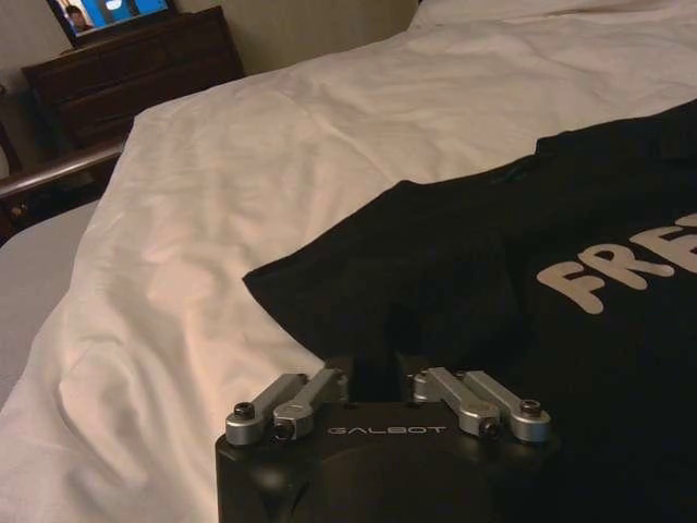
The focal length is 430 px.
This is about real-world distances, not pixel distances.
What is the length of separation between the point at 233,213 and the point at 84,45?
9.765ft

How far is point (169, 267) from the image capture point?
16.96 inches

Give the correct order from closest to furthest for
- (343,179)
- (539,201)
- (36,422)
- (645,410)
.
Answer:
(645,410), (36,422), (539,201), (343,179)

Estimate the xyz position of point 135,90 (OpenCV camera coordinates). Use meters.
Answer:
(-1.277, -1.044, 2.520)

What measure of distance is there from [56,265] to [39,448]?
886 millimetres

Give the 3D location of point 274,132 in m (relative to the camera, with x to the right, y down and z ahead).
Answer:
(-0.133, -0.234, 0.743)

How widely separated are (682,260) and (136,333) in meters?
0.39

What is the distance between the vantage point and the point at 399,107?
2.260ft

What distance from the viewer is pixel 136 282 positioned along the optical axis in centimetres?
42.6

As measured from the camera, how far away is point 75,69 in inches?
93.54

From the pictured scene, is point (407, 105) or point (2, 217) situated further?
point (2, 217)

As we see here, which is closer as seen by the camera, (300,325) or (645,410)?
(645,410)

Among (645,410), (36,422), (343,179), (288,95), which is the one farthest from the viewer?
(288,95)

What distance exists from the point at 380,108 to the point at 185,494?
0.64m

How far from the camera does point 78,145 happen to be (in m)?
2.53

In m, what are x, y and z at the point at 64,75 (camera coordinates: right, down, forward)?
(-1.597, -1.068, 2.370)

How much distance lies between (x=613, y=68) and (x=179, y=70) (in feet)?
8.42

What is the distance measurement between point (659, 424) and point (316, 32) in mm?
3535

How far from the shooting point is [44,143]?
100.87 inches

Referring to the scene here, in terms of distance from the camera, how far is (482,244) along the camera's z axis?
29.8cm

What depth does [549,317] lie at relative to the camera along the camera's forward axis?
25.2 centimetres

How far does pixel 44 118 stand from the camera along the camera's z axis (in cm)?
259.5

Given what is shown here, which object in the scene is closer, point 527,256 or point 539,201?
point 527,256
